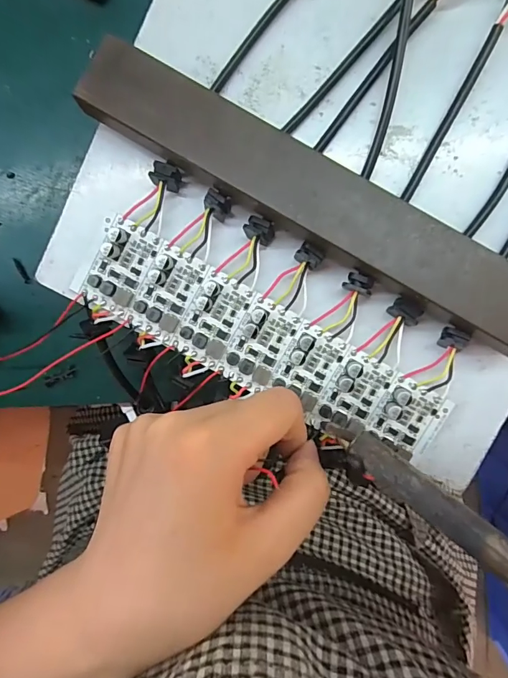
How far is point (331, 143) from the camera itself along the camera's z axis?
0.188 metres

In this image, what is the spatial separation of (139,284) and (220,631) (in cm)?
14.3

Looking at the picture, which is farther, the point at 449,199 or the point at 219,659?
the point at 449,199

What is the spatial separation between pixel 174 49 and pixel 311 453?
184mm

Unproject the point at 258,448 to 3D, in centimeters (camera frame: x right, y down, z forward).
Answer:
(0.1, 3.9, 15.4)

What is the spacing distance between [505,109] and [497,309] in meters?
0.087

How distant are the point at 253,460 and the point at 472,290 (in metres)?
0.107

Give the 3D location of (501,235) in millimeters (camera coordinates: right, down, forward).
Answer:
(106, -44, 183)

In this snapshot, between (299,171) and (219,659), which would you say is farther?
(299,171)

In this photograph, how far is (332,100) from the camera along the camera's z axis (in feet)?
0.611

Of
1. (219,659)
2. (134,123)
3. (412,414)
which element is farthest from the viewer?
(412,414)

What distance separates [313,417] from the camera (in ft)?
0.639

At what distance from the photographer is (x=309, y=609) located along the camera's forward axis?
7.74 inches

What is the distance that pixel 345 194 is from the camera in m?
0.170

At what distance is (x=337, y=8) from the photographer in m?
0.182

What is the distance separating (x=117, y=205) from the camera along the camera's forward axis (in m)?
0.193

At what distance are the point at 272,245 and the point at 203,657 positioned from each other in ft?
0.524

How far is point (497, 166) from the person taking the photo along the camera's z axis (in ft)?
0.602

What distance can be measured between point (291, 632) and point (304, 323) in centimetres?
12.1

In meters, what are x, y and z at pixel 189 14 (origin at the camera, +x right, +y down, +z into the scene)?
(-0.028, -0.142, 0.187)

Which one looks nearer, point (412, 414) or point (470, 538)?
point (470, 538)

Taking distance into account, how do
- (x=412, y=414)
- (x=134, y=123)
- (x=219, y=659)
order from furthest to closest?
(x=412, y=414), (x=134, y=123), (x=219, y=659)

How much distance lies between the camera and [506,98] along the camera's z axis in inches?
7.16
